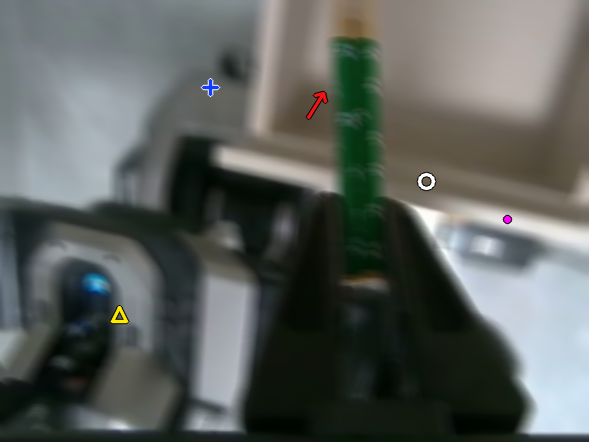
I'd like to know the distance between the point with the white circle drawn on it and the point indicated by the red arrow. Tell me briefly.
Straight line: 8.7 inches.
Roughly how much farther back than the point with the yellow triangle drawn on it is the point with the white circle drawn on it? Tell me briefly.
Around 2.3 inches deeper.
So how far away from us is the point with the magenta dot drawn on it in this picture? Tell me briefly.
Maybe 13.5 inches.
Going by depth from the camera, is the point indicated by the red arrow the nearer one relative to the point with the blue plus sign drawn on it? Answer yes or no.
yes
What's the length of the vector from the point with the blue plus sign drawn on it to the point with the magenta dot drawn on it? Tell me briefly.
It comes to 23.3 inches.
